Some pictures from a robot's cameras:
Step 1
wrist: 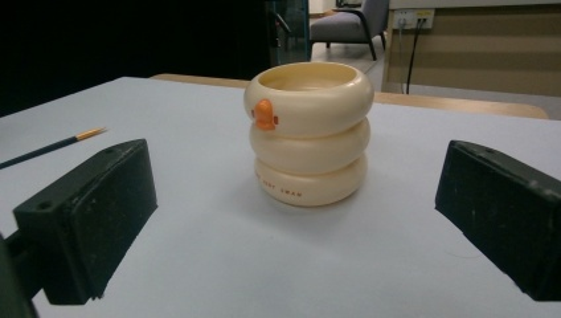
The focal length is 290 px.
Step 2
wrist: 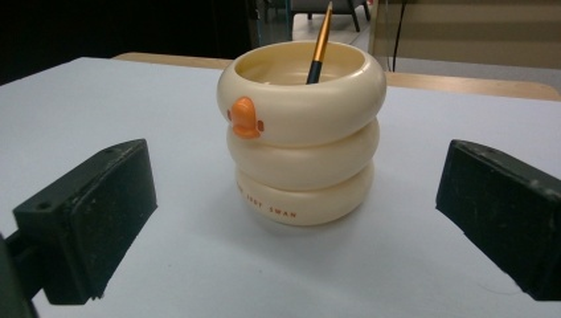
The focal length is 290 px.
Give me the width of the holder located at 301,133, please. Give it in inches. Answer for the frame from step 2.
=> 3.8 inches
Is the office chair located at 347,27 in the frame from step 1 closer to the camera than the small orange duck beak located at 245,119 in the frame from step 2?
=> no
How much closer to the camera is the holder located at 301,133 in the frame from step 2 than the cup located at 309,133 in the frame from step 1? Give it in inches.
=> 2.1 inches
